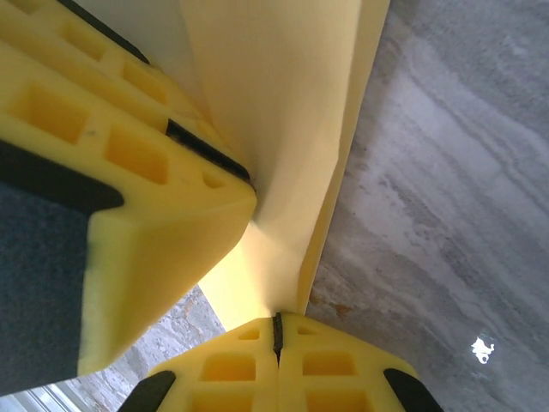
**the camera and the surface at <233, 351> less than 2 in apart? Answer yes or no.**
No.

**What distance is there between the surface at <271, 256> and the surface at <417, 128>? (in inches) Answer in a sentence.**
A string stretched from the surface at <271, 256> to the surface at <417, 128> would measure 1.8 in.

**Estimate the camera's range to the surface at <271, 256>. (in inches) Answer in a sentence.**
From the viewpoint of this photo, the surface at <271, 256> is 3.4 in away.

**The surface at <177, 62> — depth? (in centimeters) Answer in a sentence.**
The camera is separated from the surface at <177, 62> by 8.2 cm.

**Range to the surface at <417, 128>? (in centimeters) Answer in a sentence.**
In this image, the depth of the surface at <417, 128> is roughly 6.1 cm.

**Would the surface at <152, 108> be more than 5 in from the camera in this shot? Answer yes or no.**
No.

